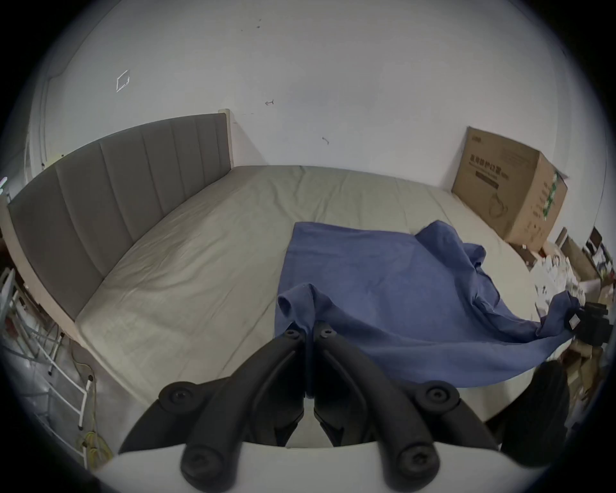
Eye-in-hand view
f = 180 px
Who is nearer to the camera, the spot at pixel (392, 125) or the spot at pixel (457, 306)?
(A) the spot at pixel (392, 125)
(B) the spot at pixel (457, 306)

(B) the spot at pixel (457, 306)

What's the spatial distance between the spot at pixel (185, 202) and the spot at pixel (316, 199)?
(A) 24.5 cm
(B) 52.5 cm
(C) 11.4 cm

(B) 52.5 cm

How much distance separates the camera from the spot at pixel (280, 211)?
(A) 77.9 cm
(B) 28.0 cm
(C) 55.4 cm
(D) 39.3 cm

(C) 55.4 cm

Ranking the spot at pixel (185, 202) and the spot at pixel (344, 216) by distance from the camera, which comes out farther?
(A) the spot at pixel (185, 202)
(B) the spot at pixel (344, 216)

(A) the spot at pixel (185, 202)

